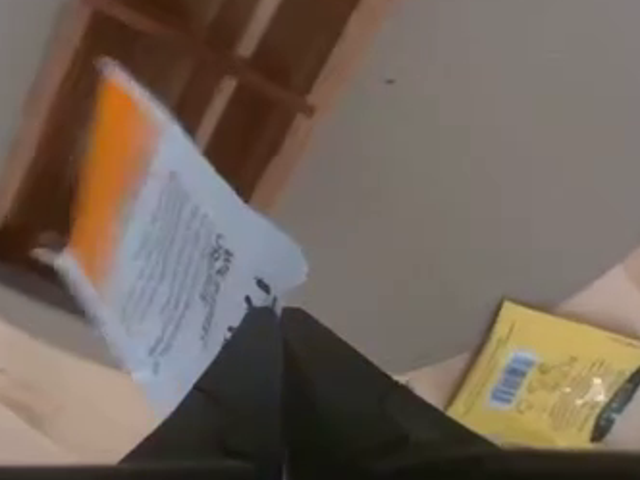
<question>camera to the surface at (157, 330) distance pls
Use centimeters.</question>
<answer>13.6</answer>
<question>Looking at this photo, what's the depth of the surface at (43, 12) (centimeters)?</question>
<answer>20.0</answer>
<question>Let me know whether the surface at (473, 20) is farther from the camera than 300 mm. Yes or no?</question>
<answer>no</answer>
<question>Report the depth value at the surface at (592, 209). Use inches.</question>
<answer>10.6</answer>
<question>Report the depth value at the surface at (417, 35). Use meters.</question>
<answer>0.228</answer>
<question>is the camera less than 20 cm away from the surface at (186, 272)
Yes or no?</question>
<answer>yes</answer>
